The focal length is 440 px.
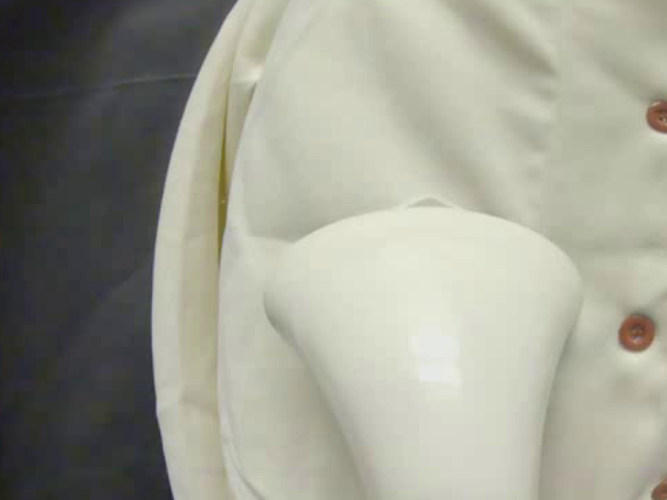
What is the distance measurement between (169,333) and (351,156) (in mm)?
126

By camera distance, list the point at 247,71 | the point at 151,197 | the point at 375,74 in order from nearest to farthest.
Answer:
the point at 375,74 < the point at 247,71 < the point at 151,197

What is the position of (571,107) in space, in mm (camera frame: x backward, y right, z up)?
(-142, 81, 68)

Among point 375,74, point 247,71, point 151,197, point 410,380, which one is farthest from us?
point 151,197

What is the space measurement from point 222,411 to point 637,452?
18.8 centimetres

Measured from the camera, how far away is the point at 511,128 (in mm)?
149

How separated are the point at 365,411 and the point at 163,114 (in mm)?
383

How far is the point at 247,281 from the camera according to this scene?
0.602 feet

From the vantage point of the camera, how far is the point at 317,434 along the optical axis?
0.555ft

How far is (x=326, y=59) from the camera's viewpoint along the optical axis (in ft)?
0.58

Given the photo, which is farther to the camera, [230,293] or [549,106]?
[230,293]

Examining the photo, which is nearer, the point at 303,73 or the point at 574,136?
the point at 574,136

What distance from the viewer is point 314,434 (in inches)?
6.68

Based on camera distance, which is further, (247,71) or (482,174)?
(247,71)

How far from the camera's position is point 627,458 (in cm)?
12.8

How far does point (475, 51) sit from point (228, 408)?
201mm

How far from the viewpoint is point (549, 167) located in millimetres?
144

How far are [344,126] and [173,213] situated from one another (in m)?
0.09

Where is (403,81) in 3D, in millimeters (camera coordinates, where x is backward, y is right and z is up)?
(-163, 21, 78)

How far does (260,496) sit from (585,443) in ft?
0.50

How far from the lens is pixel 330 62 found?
175 millimetres

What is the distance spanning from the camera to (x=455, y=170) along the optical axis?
15.6 cm

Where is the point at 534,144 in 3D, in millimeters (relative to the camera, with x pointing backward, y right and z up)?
(-146, 68, 48)
